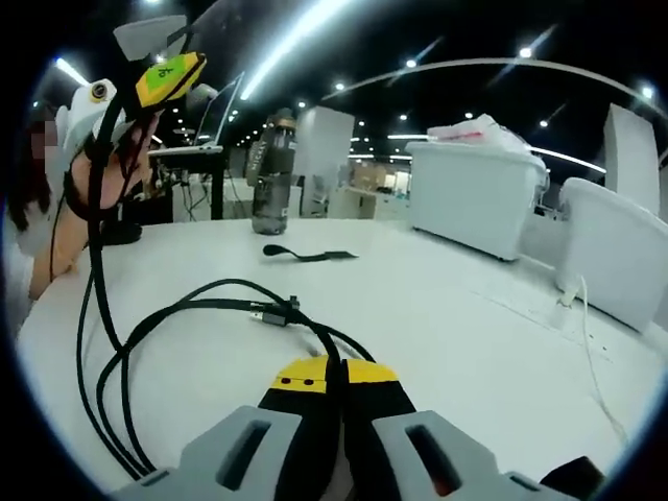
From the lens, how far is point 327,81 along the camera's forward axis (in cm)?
334.3

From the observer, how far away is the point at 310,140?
4523mm

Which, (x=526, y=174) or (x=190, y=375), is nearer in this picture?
(x=190, y=375)

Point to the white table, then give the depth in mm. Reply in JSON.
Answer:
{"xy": [470, 324], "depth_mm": 193}

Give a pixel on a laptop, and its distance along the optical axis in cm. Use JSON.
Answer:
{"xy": [204, 120], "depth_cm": 63.4}

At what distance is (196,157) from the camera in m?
0.484

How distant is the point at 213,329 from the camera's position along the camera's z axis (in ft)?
0.460

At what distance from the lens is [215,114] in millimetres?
538

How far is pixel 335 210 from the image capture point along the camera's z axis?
3949 millimetres

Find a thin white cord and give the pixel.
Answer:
(585, 313)

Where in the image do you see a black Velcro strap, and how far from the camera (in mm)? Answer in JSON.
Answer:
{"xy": [337, 256], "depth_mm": 335}

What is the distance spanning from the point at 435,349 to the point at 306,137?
528.5 centimetres

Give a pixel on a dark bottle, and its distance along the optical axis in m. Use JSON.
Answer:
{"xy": [273, 172], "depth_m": 0.365}

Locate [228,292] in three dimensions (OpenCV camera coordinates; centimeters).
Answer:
(-11.4, 4.1, 19.2)

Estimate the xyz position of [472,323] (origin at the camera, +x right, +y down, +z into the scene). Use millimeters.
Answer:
(134, 76, 195)

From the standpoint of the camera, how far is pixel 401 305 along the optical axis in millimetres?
221

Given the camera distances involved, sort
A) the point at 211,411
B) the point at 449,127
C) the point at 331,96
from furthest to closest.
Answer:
the point at 331,96, the point at 449,127, the point at 211,411

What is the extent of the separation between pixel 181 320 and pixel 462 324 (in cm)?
26.0

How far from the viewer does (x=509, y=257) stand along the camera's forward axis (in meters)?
0.449

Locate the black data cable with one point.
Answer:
(209, 302)

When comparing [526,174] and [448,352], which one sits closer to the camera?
[448,352]

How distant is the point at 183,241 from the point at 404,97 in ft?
15.188
